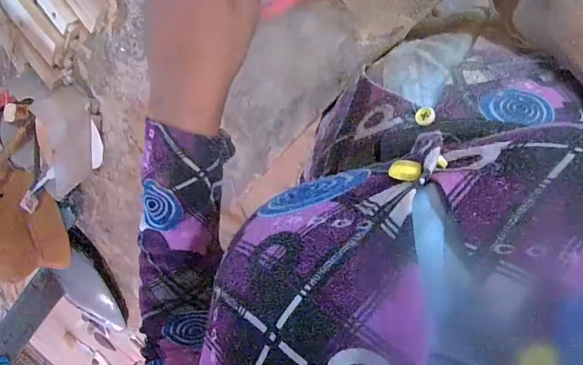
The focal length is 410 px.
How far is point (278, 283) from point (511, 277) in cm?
8.8

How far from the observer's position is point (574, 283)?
0.11m

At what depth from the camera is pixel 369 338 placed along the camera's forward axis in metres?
0.13

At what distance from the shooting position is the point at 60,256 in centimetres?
68.4

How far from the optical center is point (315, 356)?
0.455ft

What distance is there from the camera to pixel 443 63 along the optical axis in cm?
26.0

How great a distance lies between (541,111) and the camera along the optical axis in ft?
0.73

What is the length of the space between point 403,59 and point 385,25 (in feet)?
0.24

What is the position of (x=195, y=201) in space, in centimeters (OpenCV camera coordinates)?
(-6.5, 1.3, 27.1)

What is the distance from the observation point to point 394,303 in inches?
5.26

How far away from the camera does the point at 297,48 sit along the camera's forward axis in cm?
38.0

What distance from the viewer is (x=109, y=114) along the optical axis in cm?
55.1

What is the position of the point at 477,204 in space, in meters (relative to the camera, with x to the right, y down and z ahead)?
(0.065, 0.008, 0.134)

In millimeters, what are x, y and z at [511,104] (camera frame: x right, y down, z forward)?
(136, -50, 227)
